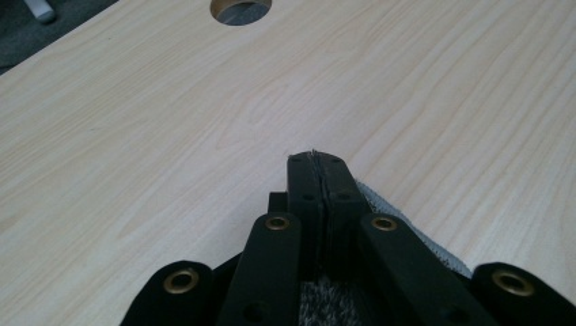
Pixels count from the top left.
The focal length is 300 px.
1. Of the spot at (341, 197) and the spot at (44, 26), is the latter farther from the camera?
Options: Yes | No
Yes
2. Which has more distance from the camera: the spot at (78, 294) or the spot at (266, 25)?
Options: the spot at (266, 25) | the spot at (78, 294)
the spot at (266, 25)
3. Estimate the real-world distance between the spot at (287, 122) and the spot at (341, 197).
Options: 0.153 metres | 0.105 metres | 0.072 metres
0.105 metres
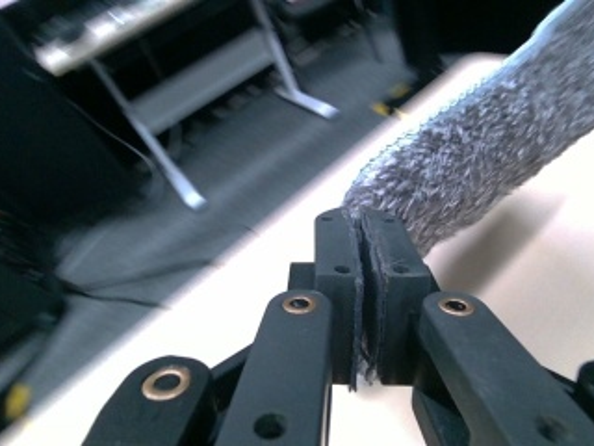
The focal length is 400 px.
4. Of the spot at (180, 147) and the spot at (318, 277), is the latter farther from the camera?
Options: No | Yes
No
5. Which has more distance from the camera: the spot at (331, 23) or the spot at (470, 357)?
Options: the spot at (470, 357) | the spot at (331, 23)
the spot at (331, 23)
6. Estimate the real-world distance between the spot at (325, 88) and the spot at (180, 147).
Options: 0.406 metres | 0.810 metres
0.810 metres
